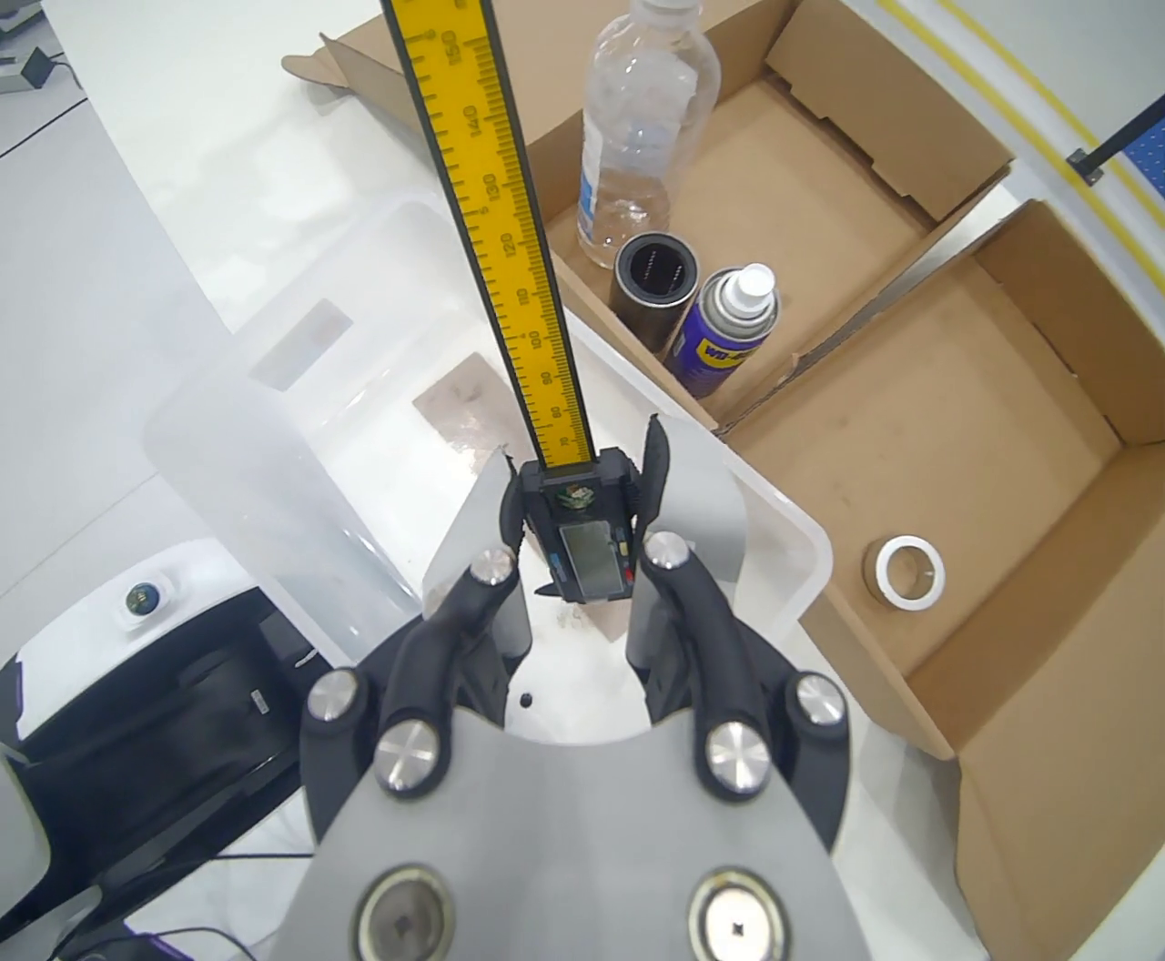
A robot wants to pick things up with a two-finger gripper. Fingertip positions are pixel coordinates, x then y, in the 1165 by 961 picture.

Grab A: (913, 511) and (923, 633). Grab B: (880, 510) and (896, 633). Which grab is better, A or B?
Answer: B

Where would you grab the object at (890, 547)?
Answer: [[901, 520], [901, 624]]

